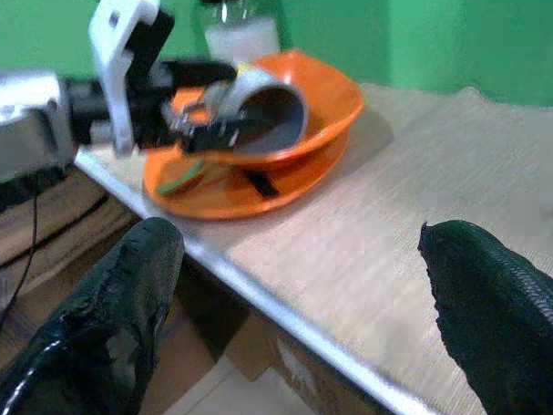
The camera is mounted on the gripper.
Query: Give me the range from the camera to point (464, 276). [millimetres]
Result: Around 79 millimetres.
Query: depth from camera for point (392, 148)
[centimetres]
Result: Around 35.0 centimetres.
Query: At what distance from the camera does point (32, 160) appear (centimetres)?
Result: Around 23.6 centimetres.
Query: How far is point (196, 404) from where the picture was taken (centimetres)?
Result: Around 85.8 centimetres.
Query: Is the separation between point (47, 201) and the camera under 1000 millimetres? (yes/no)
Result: Yes.
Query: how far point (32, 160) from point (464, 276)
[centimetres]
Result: Around 25.4 centimetres.
